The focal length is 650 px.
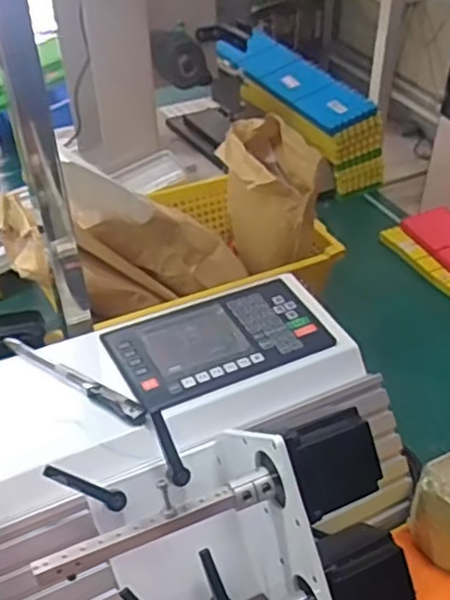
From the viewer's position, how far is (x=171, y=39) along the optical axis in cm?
83.5

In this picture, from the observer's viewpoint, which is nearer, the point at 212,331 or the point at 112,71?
the point at 212,331

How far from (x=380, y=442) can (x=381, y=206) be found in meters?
0.553

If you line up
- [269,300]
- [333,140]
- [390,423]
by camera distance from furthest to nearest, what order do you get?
[333,140]
[269,300]
[390,423]

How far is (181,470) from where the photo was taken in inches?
16.47

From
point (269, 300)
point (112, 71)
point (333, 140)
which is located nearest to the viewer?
point (269, 300)

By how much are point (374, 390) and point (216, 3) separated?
0.575 metres

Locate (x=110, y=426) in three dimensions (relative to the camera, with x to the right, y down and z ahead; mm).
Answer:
(-81, 91, 459)

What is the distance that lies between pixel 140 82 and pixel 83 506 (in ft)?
1.826

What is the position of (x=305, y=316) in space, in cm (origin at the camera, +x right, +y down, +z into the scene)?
(6.9, 1.6, 55.2)

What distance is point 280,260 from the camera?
0.741 m

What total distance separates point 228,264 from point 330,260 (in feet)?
0.375

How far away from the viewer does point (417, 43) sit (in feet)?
8.700

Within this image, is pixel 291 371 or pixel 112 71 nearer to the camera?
pixel 291 371

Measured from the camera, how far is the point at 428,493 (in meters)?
0.377

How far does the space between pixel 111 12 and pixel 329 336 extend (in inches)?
17.76

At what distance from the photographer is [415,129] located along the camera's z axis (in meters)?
2.706

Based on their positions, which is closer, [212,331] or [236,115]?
[212,331]

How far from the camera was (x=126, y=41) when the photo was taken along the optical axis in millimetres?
804

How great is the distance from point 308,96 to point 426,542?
750mm

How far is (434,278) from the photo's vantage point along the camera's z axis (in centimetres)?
82.7

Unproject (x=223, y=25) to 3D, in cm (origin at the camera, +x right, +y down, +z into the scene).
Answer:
(0.2, -31.4, 87.0)

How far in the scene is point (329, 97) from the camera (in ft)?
3.205
